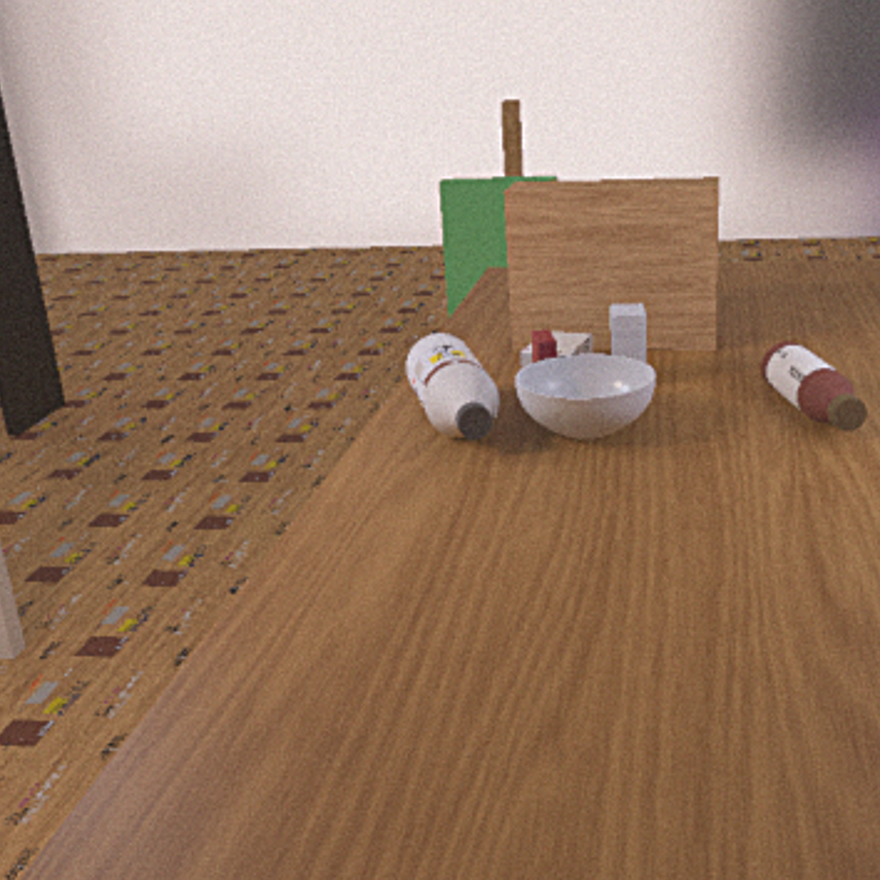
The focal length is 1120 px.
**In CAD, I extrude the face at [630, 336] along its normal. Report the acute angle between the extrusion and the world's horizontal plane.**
About 0 degrees

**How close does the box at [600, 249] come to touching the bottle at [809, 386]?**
About 0.14 m

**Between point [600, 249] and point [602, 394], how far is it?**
About 0.22 m

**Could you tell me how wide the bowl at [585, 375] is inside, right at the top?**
About 0.12 m

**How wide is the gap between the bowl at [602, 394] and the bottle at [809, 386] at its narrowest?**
About 0.12 m

